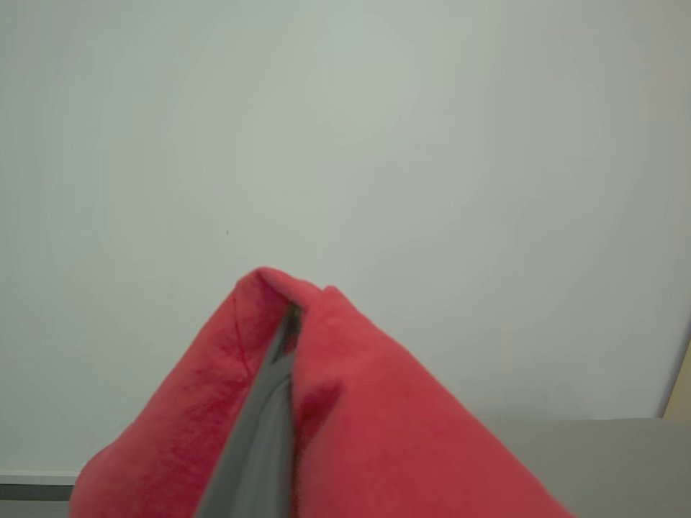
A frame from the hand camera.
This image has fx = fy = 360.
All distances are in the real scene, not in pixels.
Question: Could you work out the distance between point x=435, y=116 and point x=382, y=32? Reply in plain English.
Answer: A straight line from point x=435, y=116 to point x=382, y=32 would be 0.188 meters long.

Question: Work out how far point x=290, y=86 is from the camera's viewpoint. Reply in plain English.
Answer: Point x=290, y=86 appears at a camera distance of 0.671 meters.

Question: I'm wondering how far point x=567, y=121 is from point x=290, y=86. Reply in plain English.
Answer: The distance of point x=290, y=86 from point x=567, y=121 is about 0.612 meters.

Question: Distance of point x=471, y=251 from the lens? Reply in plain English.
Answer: The distance from the camera to point x=471, y=251 is 0.816 meters.

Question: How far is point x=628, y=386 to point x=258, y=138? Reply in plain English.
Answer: Point x=258, y=138 lies at a distance from point x=628, y=386 of about 1.185 meters.

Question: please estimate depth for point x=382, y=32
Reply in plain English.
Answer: The depth at point x=382, y=32 is 0.703 meters.

